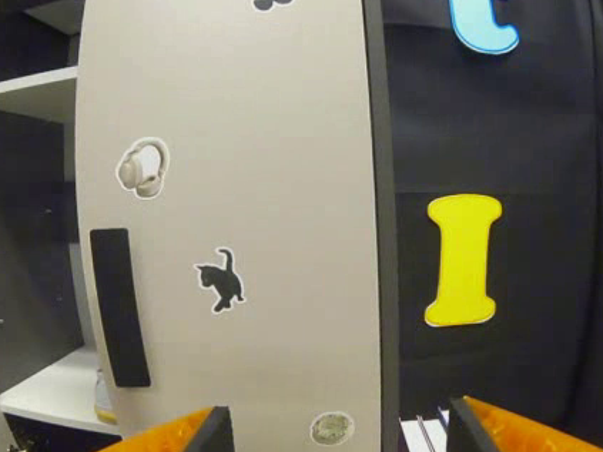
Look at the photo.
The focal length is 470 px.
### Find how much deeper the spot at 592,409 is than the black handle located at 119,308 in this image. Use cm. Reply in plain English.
The spot at 592,409 is farther by 54 cm.

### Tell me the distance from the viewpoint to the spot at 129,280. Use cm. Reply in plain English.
That's 37 cm.

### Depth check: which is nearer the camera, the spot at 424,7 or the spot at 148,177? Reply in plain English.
Going with the spot at 148,177.

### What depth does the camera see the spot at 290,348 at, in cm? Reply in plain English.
Roughly 40 cm from the viewpoint.

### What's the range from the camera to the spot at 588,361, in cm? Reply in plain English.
Roughly 95 cm.

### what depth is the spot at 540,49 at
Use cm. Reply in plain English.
Estimated at 94 cm.

